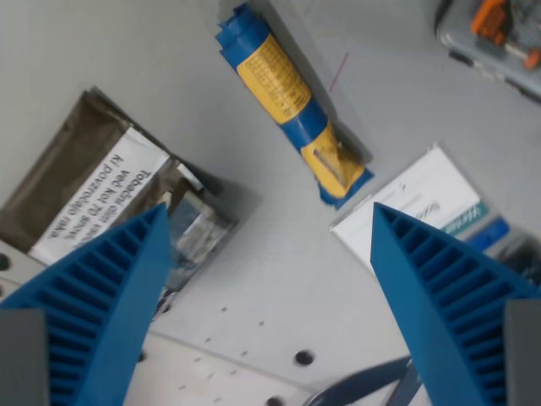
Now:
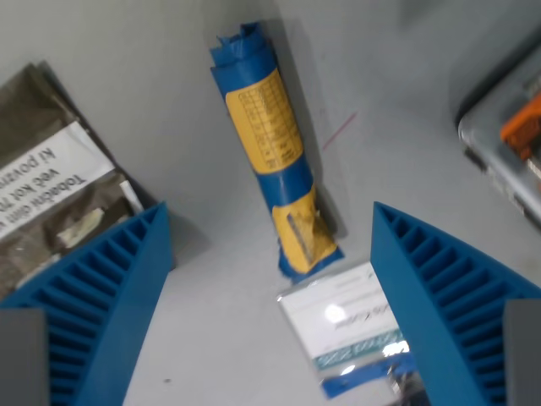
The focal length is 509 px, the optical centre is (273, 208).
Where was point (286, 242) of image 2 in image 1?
[320, 175]
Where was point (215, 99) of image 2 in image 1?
[231, 75]
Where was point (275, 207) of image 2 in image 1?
[302, 148]
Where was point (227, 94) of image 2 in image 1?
[237, 66]
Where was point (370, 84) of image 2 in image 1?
[352, 23]
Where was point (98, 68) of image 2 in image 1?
[135, 79]
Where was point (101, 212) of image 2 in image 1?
[170, 194]
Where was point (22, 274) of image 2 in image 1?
hidden
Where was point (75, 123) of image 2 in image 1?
[130, 128]
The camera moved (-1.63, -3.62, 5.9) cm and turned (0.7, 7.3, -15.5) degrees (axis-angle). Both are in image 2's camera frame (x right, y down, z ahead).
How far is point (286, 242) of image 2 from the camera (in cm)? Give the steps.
In image 1: (320, 175)
Lens distortion: small
With the camera's turn undone = (320, 175) rotated by (-0.7, -7.3, 15.5) degrees = (262, 186)
Shift in y = 186 - 242 = -56 px
Pixels from centre = 186 - 208 = -22 px
Depth = (focal length * move down - pixels from centre * move ahead) / shift = (509 * (-3.62) - (-22) * 5.9) / (-56) = (-1842.58 - (-129.8)) / (-56) = -1712.78 / (-56) = 30.6 cm
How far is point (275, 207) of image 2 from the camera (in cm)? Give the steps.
In image 1: (302, 148)
Lens distortion: small
With the camera's turn undone = (302, 148) rotated by (-0.7, -7.3, 15.5) degrees = (252, 155)
Shift in y = 155 - 207 = -52 px
Pixels from centre = 155 - 208 = -53 px
Depth = (focal length * move down - pixels from centre * move ahead) / shift = (509 * (-3.62) - (-53) * 5.9) / (-52) = (-1842.58 - (-312.7)) / (-52) = -1529.88 / (-52) = 29.4 cm
